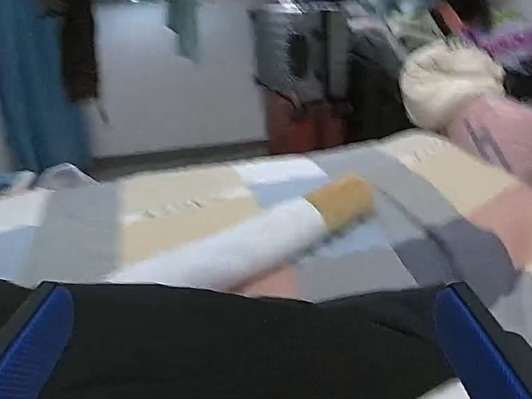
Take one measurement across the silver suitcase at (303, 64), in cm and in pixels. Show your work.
Real span ≈ 43.0 cm
Endpoints: (298, 1), (306, 102)
Span in the image = √((306 - 298)² + (102 - 1)²) = 101 px
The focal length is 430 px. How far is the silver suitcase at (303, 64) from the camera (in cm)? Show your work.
Distance from the camera = focal length × real span / span in the image = 430 × 43.0 / 101 = 183.1 cm
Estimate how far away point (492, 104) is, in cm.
138.4
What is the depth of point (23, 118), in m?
1.982
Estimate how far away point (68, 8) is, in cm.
125.7
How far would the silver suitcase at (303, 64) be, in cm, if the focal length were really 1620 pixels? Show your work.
Distance from the camera = focal length × real span / span in the image = 1620 × 43.0 / 101 = 689.7 cm
